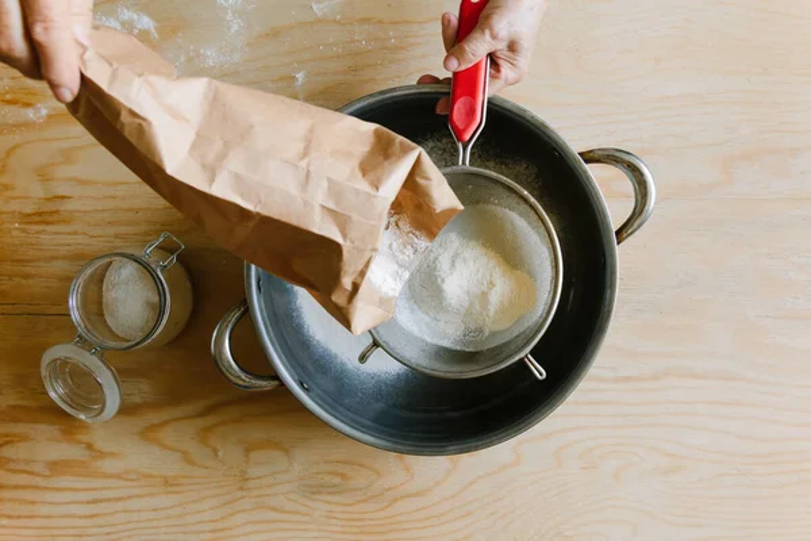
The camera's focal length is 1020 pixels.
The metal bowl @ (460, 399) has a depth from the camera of 37.0 inches.
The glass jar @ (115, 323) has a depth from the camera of 36.5 inches.
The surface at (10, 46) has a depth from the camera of 27.3 inches.
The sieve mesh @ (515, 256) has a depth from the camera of 34.8 inches.
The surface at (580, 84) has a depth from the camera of 37.7 inches.
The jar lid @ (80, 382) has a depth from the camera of 37.8 inches.
